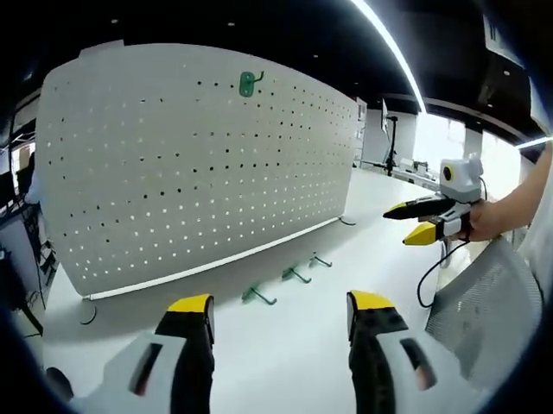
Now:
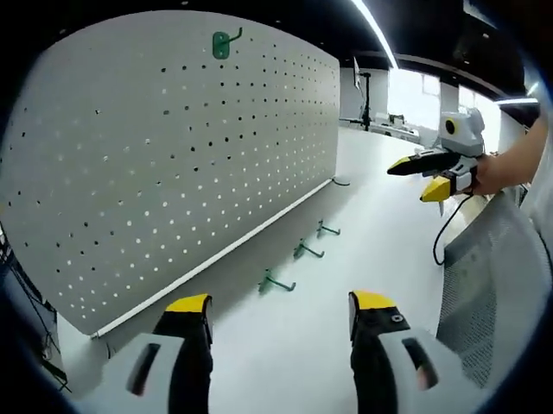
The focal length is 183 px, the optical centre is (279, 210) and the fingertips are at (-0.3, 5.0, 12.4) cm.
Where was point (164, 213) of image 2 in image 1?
[178, 214]
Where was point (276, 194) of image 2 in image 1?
[280, 222]
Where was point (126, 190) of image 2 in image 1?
[151, 188]
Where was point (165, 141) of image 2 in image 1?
[190, 157]
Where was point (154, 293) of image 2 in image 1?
[153, 278]
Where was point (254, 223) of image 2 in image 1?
[254, 243]
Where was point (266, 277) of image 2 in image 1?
[251, 289]
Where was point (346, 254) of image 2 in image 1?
[332, 283]
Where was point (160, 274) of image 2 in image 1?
[162, 264]
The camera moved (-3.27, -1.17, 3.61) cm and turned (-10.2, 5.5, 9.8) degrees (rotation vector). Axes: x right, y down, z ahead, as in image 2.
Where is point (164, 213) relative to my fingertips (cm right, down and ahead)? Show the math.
Same point in image 1: (178, 214)
Lens distortion: too large to triangulate
Depth: about 19.2 cm
Right of the camera: about -14.0 cm
Down from the camera: about 0.3 cm
Offset = (right, down, depth) - fingertips = (-14.0, 0.3, 19.2) - (-0.3, 5.0, 12.4) = (-13.7, -4.7, 6.8) cm
Is that point where the fingertips would close? no
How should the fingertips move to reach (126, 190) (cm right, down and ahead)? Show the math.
Same point in image 1: (151, 188)
Lens distortion: too large to triangulate
Depth: about 14.4 cm
Right of the camera: about -16.3 cm
Down from the camera: about -2.2 cm
Offset = (right, down, depth) - fingertips = (-16.3, -2.2, 14.4) - (-0.3, 5.0, 12.4) = (-16.0, -7.2, 2.0) cm
Is that point where the fingertips would close? no
